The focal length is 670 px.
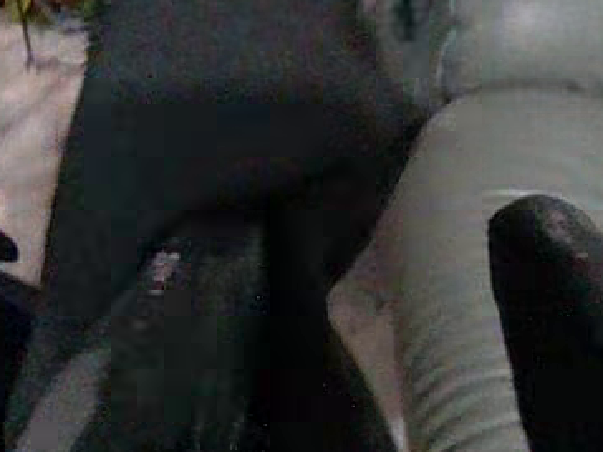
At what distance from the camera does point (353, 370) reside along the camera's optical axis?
8.9 cm

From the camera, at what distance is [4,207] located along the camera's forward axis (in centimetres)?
98.2

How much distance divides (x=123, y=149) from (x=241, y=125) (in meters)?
0.02

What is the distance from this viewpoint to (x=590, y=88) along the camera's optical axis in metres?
0.57

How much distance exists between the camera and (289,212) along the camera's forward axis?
0.09 m

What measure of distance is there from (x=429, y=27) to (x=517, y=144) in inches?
6.11

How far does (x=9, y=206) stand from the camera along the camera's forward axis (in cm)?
98.5

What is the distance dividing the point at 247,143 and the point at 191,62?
15 mm

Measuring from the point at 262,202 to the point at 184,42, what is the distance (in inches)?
1.02

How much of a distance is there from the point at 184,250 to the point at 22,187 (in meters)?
1.02

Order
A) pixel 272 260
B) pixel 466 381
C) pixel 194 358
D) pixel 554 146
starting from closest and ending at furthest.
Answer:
pixel 194 358 → pixel 272 260 → pixel 466 381 → pixel 554 146

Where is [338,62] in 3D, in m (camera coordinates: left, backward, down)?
(-0.005, -0.085, -0.021)

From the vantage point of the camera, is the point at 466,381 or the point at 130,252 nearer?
the point at 130,252

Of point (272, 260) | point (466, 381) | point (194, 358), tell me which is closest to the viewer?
point (194, 358)

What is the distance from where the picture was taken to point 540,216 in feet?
0.29

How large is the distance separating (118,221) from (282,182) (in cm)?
2.4

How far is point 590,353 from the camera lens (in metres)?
0.07

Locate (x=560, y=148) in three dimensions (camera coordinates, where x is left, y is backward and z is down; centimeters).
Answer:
(-20.7, -52.3, -6.2)

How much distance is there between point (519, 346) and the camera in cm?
9.4

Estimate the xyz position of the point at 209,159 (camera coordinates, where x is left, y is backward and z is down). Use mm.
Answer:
(12, -88, -9)

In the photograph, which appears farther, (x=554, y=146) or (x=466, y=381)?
(x=554, y=146)

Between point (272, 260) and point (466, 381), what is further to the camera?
point (466, 381)

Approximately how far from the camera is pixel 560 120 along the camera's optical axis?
542mm
